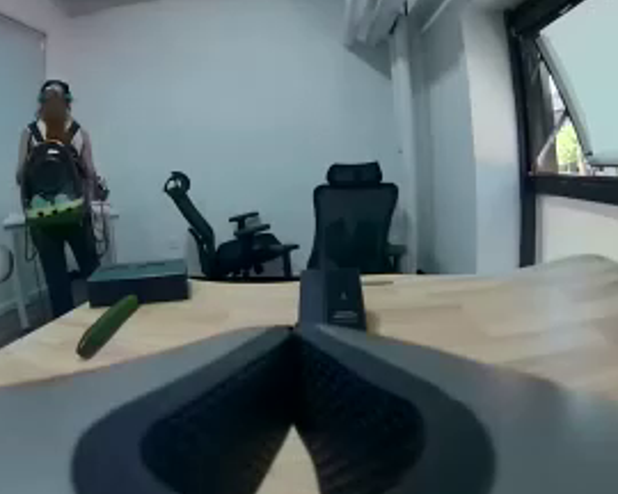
Question: Quick one: depth of pixel (207,10) in metres? Number only.
Answer: 2.27

Question: So how far away from us is pixel (200,142) in this picture in metres? Number only.
Answer: 2.53

Question: Depth of pixel (131,245) minus depth of pixel (561,51) in metres? Number only.
Answer: 1.52

